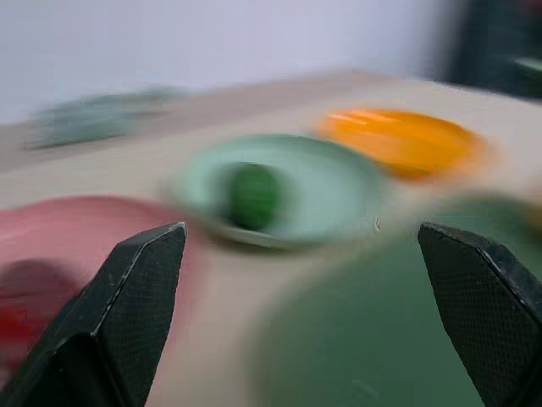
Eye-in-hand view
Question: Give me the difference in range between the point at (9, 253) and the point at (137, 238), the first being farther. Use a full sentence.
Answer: The point at (9, 253) sits deeper in the scene than the point at (137, 238), by 0.154 meters.

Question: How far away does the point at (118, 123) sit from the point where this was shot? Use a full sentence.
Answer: The image puts the point at (118, 123) at a depth of 0.463 meters.

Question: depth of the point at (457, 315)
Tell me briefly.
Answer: The depth of the point at (457, 315) is 0.081 meters.

